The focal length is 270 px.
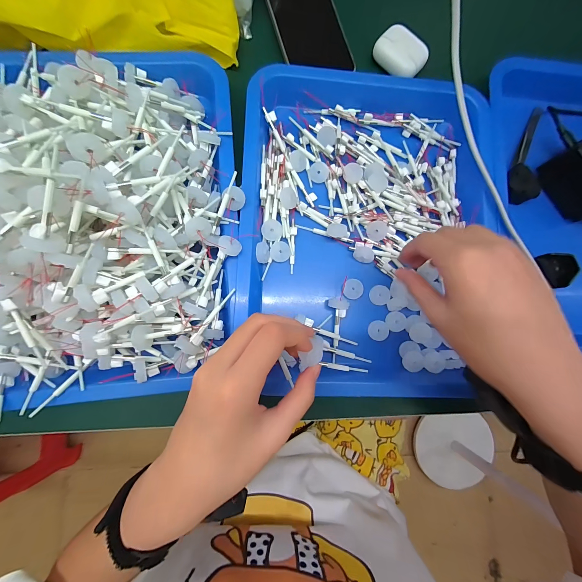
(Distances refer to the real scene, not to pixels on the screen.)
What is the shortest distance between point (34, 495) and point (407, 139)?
1.62m

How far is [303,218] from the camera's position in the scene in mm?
284

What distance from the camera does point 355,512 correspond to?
35.1 cm

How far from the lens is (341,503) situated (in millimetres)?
367

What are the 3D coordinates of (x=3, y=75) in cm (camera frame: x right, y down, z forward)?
(-25.7, -19.3, 23.7)

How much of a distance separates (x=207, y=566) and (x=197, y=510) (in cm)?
15.8

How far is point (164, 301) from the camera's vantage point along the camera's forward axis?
217 mm

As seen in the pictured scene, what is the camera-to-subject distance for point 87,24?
0.25m

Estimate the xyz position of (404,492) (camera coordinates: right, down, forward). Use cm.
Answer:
(44.1, 78.8, 103.5)

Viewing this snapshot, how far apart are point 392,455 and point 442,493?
0.88 m

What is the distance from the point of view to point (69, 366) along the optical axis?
0.22 metres

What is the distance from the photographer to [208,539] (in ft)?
0.93

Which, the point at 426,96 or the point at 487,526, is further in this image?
the point at 487,526

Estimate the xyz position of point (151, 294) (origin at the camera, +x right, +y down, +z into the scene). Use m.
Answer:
(-0.108, 0.003, 0.204)

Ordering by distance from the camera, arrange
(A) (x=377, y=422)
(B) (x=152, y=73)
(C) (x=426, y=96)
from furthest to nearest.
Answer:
(A) (x=377, y=422) → (C) (x=426, y=96) → (B) (x=152, y=73)

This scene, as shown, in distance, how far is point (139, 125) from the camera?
0.747 ft

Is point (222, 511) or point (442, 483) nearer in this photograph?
point (222, 511)

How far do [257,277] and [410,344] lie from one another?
0.567 feet

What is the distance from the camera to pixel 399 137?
12.11 inches

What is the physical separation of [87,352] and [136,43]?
313 mm

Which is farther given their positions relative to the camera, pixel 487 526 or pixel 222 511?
pixel 487 526

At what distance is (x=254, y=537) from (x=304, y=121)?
0.46 m

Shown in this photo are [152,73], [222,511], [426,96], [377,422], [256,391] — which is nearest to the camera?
[256,391]
